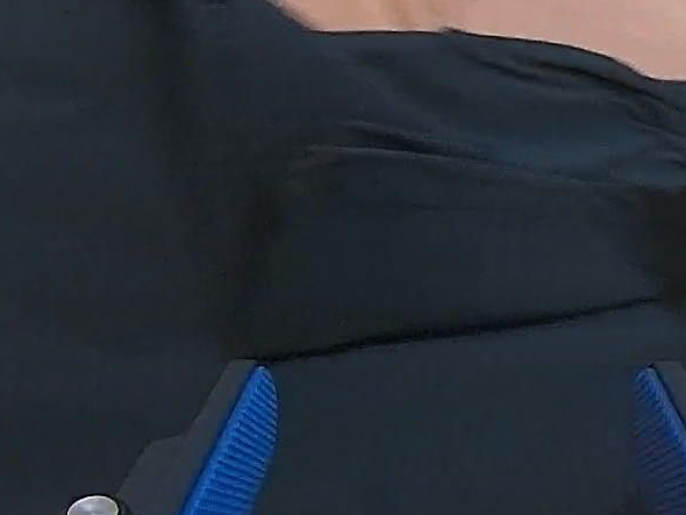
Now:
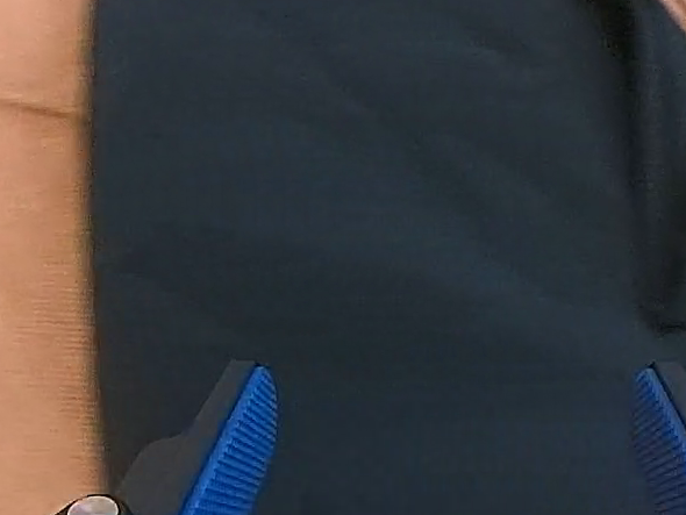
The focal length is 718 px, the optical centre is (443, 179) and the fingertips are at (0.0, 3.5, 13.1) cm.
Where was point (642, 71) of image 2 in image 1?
[192, 73]
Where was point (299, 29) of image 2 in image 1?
out of view
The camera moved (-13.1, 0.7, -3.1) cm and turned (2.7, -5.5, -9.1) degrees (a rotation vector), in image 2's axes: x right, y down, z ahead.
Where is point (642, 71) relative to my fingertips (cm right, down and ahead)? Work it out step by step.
In image 1: (192, 73)
Lens distortion: noticeable, but triangulation still works here
With the camera's turn undone = (192, 73) rotated by (-2.7, 5.5, 9.1) degrees = (285, 78)
Shift in x = 285 − 642 = -357 px
Pixels from centre = 285 − 443 = -158 px
Depth = (focal length × move right − pixels from centre × move ahead) / shift = (718 × (-13.1) − (-158) × (-3.1)) / (-357) = (-9405.8 − 489.8) / (-357) = -9895.6 / (-357) = 27.7 cm
Right of the camera ≈ 7.9 cm
Down from the camera ≈ -4.3 cm
From the fingertips = (right, down, depth) − fingertips = (7.9, -4.3, 27.7) − (0.0, 3.5, 13.1) = (7.9, -7.8, 14.6) cm
Is that point where the fingertips would close? no
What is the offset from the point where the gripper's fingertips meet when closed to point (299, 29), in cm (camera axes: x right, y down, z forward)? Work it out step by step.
In image 1: out of view, so can't triangulate
Depth by eye ≈ 23.9 cm
Right of the camera ≈ -5.0 cm
Down from the camera ≈ -5.2 cm
From the fingertips = (right, down, depth) − fingertips = (-5.0, -5.2, 23.9) − (0.0, 3.5, 13.1) = (-5.0, -8.7, 10.8) cm
Is that point where the fingertips would close? no
